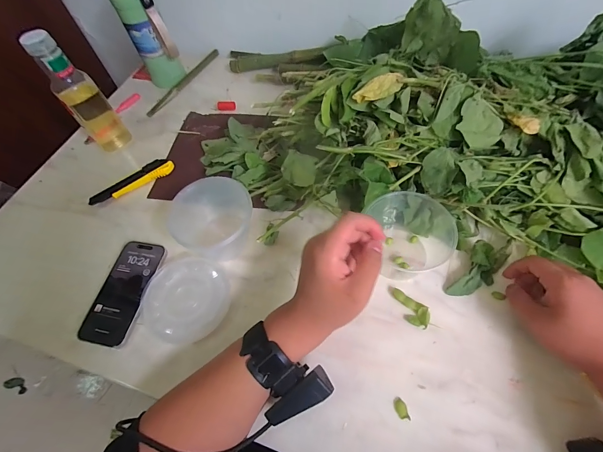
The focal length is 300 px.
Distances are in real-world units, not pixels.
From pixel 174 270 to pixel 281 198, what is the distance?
0.630 ft

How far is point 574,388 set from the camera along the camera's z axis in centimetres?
32.3

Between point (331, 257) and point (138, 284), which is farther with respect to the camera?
point (138, 284)

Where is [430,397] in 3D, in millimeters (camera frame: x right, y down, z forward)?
(143, 191, 336)

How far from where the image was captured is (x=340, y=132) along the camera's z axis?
407mm

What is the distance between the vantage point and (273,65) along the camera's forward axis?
69.6cm

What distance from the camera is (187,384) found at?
0.317 m

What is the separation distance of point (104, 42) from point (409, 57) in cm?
93.8

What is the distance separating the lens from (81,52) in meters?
0.847

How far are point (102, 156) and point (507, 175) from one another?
0.744 meters

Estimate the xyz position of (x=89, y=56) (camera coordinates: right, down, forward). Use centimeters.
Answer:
(-61.6, -49.3, 87.9)

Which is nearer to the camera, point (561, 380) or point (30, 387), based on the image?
point (561, 380)

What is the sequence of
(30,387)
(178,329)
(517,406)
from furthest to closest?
(30,387)
(178,329)
(517,406)

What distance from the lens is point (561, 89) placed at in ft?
1.456

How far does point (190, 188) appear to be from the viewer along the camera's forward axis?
0.430 m

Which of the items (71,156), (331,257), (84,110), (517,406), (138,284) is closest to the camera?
(331,257)

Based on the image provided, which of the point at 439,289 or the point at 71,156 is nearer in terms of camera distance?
the point at 439,289

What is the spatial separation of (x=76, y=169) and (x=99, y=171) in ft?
0.133

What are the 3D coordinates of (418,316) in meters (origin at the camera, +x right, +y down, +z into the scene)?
(0.146, 0.113, 0.377)

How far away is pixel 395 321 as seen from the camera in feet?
1.247

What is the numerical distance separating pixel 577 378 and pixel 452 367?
0.415 ft

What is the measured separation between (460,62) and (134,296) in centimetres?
56.9

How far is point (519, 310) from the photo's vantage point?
0.348 metres
